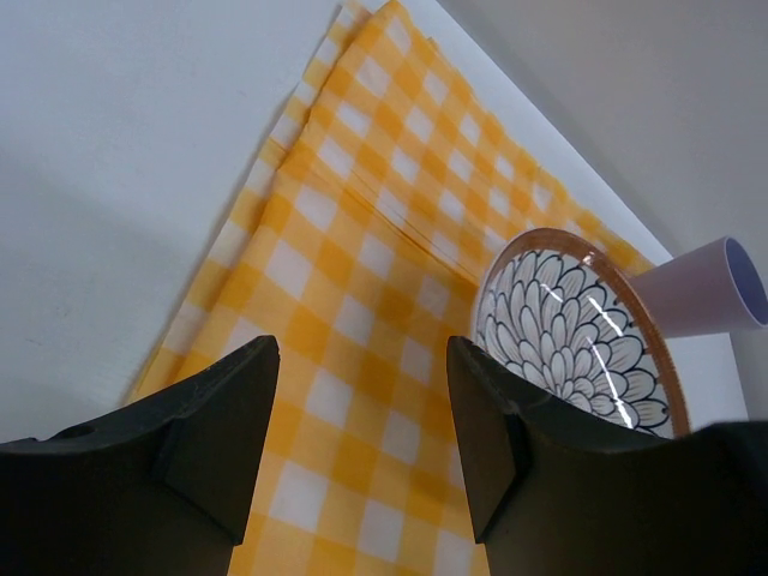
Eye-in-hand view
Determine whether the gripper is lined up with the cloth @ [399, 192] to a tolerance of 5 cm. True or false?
False.

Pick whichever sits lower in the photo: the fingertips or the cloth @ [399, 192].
The fingertips are lower in the photo.

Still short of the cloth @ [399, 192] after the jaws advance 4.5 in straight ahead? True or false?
True.

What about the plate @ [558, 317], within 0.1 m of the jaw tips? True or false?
False.

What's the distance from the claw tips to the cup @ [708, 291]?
The gap is 38.5 cm.

